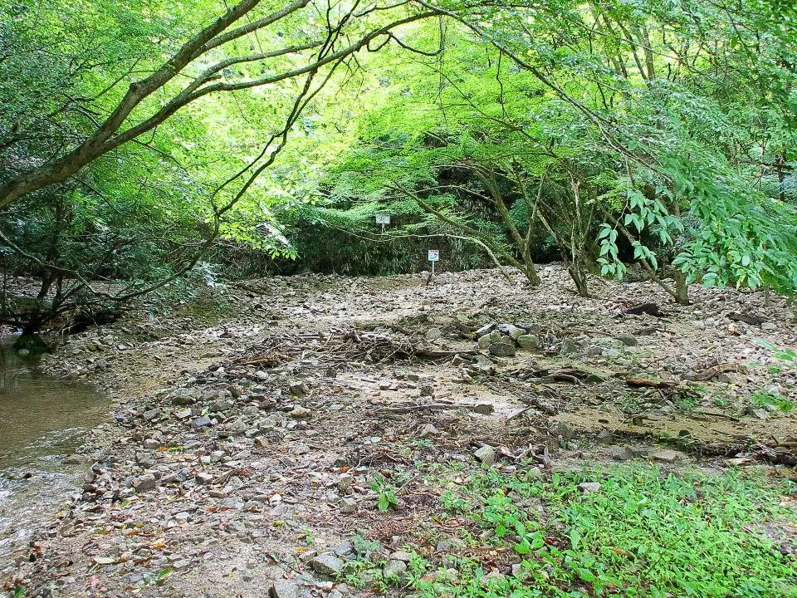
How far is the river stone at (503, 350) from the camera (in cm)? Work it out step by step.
Opposite edges: (488, 349), (515, 349)
True size: about 34.2 cm
Size in the image = 515 - 488 = 27 px
Focal length: about 540 px
Distance from the camera = focal length * true size / size in the image = 540 * 34.2 / 27 = 684.0 cm
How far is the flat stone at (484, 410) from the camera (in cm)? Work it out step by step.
Opposite edges: (472, 408), (494, 410)
True size: about 18.4 cm
Size in the image = sqrt((494 - 472)^2 + (410 - 408)^2) = 22 px
Distance from the camera = focal length * true size / size in the image = 540 * 18.4 / 22 = 451.6 cm
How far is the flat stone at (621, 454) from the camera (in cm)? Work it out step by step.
Opposite edges: (610, 453), (633, 455)
True size: about 15.7 cm
Size in the image = sqrt((633 - 610)^2 + (455 - 453)^2) = 23 px
Distance from the camera = focal length * true size / size in the image = 540 * 15.7 / 23 = 368.6 cm
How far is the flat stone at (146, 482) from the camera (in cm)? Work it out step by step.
Opposite edges: (133, 483), (156, 483)
True size: about 15.1 cm
Size in the image = 156 - 133 = 23 px
Distance from the camera = focal length * true size / size in the image = 540 * 15.1 / 23 = 354.5 cm
